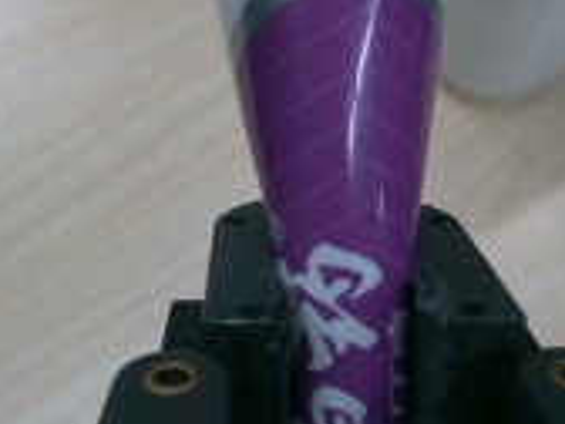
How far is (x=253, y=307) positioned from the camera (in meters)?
0.078

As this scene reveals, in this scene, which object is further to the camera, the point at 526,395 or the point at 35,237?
the point at 35,237

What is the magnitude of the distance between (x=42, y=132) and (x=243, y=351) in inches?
8.09

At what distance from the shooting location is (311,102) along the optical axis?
0.262 ft

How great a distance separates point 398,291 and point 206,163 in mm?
177

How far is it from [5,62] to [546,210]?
20.5cm

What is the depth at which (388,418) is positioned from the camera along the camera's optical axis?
3.33 inches

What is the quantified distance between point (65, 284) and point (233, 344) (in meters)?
0.168

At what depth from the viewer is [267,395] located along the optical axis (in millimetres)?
77

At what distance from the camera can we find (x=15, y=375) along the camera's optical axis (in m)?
0.216

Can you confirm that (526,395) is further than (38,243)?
No

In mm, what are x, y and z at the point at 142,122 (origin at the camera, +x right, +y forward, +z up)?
(-50, 262, 32)

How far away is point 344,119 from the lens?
0.261 ft

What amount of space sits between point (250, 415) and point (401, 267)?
24 mm

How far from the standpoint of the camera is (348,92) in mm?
79

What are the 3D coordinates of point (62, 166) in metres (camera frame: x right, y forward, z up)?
(-0.077, 0.252, 0.016)

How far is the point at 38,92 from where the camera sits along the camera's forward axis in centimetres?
26.8

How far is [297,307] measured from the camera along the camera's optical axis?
84 millimetres

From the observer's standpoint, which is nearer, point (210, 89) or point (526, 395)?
point (526, 395)

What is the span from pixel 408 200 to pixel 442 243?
11mm

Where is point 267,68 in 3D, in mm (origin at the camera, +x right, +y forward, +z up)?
(-2, 81, 16)
